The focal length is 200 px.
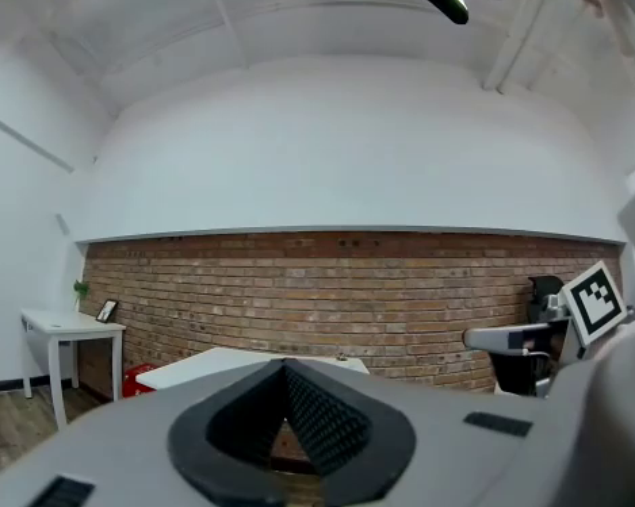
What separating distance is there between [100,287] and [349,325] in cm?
197.4

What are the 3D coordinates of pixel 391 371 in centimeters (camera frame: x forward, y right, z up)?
(98.5, 40.8, -61.2)

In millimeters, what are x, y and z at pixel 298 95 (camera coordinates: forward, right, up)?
(1253, -95, 1145)

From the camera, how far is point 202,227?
41.46 inches

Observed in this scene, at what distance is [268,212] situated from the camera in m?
1.058

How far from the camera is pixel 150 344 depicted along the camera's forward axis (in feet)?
3.344

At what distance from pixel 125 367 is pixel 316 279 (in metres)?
1.548

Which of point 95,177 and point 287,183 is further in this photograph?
point 95,177

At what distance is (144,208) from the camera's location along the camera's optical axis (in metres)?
1.101

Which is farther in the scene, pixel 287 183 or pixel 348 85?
pixel 348 85

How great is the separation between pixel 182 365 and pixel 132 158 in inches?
69.58

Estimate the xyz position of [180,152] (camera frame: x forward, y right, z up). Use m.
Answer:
(1.189, -0.978, 0.765)

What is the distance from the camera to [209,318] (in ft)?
3.498

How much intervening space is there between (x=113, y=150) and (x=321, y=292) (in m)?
2.378

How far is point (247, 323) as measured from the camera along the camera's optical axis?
3.473ft

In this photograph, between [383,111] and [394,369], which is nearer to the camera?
[394,369]

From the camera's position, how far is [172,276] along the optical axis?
3.715 feet

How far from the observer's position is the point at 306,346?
1.027m

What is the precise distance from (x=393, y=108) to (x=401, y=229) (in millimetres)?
850

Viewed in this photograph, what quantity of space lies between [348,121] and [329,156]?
0.316 metres

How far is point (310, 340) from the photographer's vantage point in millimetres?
1035
